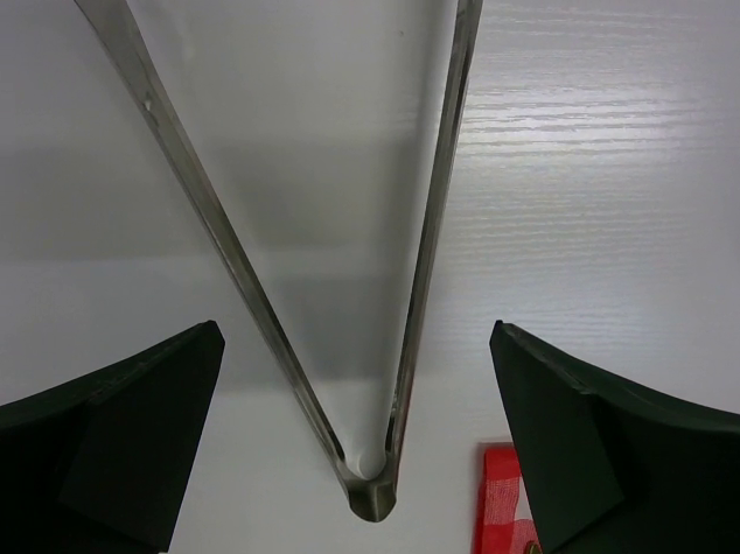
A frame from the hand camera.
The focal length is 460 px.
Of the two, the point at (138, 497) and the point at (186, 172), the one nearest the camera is the point at (138, 497).
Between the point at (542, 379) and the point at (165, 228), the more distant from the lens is the point at (165, 228).
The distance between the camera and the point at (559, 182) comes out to 17 centimeters.
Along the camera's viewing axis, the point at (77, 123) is 16 centimeters out.
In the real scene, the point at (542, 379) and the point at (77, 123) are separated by 17 centimeters, point to point.
